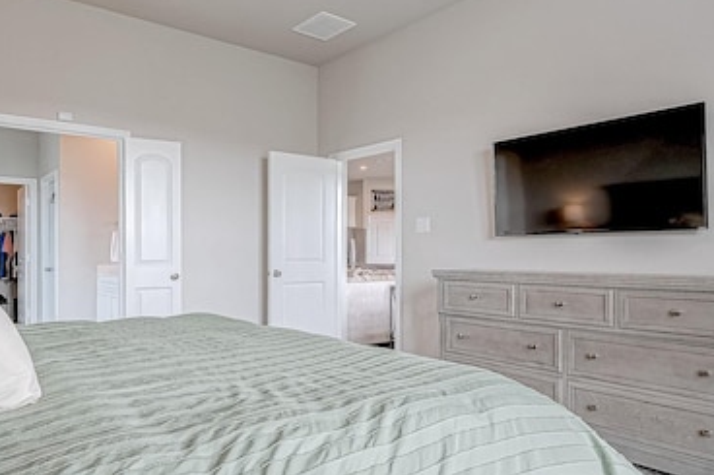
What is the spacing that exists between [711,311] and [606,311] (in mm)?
418

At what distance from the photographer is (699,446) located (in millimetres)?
2726

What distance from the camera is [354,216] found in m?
8.79

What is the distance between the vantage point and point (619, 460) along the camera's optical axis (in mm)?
1460

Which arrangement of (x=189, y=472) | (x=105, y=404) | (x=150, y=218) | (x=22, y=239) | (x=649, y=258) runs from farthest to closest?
(x=22, y=239)
(x=150, y=218)
(x=649, y=258)
(x=105, y=404)
(x=189, y=472)

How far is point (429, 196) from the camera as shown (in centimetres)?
444

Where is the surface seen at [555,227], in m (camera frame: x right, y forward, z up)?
(1.22, 3.68, 0.06)

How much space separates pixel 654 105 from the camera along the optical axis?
134 inches

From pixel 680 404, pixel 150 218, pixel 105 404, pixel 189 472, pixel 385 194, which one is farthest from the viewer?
pixel 385 194

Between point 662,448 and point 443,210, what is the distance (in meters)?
2.11

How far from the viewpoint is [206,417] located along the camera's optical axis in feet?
3.48

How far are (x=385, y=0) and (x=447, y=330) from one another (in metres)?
2.52

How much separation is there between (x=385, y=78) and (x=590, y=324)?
2762mm

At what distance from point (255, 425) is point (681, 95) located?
3221 millimetres

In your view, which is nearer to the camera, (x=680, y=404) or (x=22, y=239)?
(x=680, y=404)

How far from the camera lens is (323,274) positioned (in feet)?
16.9

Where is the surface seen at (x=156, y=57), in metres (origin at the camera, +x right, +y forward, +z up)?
(-1.74, 4.25, 1.56)

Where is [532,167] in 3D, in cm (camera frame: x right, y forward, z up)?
(111, 379, 46)

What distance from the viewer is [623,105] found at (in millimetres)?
3512

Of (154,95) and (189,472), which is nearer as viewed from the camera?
(189,472)

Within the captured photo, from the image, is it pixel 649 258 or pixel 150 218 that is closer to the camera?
pixel 649 258

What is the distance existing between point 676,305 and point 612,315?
0.27m

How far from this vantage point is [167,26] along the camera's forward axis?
14.1 feet
